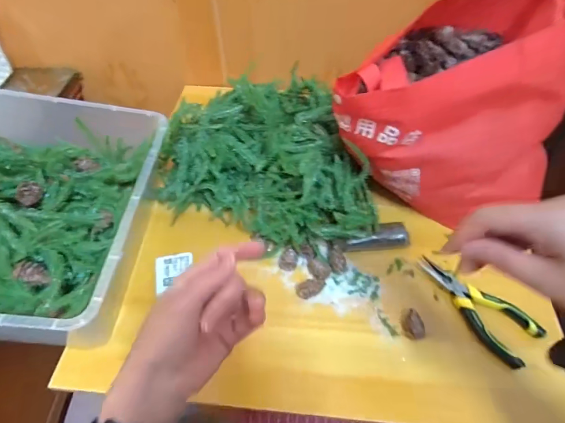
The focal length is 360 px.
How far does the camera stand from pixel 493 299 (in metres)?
0.461

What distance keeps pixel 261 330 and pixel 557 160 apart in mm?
805

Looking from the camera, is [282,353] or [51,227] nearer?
[51,227]

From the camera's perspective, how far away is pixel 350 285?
1.568ft

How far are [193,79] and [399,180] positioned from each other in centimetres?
52.0

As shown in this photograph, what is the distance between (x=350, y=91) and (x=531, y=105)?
8.83 inches

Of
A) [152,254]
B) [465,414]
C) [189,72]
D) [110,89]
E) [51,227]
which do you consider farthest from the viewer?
[110,89]

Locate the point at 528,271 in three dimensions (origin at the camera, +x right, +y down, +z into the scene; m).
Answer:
(0.158, 0.038, 0.233)

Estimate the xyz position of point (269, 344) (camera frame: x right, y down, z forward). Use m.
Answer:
(-0.017, 0.178, 0.486)

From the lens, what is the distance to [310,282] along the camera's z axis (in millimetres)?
468

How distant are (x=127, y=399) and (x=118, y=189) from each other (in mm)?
283

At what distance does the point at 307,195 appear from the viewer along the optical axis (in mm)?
464

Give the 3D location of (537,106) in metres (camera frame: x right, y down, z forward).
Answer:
(0.312, -0.129, 0.444)

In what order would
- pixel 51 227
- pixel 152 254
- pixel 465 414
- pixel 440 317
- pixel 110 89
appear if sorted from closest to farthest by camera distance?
pixel 51 227 → pixel 465 414 → pixel 440 317 → pixel 152 254 → pixel 110 89

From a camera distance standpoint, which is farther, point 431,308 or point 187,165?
point 187,165

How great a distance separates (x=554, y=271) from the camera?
22.7cm

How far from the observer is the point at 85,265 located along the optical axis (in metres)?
0.409

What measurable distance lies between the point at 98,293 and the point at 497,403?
43.9 centimetres

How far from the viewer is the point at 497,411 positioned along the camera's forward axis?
1.323 ft

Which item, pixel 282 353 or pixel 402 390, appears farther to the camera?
pixel 282 353

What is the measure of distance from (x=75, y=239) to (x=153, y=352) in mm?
211

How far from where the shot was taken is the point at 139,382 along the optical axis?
0.243 metres

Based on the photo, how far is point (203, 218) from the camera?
0.555 m
